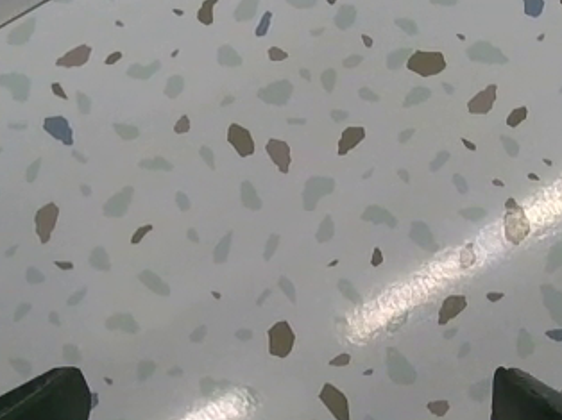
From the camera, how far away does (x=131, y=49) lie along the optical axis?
41.3cm

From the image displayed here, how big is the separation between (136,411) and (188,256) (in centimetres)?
8.6

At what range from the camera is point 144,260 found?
1.256 feet

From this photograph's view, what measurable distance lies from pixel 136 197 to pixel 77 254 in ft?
0.146

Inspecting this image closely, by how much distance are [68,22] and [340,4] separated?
158 mm

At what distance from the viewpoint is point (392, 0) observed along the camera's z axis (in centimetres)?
40.6

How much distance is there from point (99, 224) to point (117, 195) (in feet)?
0.061

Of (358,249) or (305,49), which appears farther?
(305,49)

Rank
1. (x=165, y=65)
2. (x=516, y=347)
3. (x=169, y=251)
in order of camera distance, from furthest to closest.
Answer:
(x=165, y=65) > (x=169, y=251) > (x=516, y=347)

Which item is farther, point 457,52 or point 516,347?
point 457,52

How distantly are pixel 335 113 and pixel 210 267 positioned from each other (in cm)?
11.0

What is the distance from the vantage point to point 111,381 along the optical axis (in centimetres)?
36.9

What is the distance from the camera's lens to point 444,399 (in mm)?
351

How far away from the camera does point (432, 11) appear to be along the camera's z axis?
40.2cm

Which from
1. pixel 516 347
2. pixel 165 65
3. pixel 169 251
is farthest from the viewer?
pixel 165 65

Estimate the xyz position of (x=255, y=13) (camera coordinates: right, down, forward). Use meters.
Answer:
(-0.014, -0.112, 0.412)

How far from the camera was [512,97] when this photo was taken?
1.267 feet

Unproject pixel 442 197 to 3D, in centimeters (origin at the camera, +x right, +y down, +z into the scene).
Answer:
(8.8, -0.7, 37.6)

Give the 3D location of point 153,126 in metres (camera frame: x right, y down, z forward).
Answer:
(-0.071, -0.046, 0.401)

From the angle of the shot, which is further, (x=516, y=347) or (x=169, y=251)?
(x=169, y=251)

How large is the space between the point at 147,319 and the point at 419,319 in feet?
0.475

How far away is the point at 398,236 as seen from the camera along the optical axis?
37.3cm

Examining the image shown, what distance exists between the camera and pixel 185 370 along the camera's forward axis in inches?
14.43
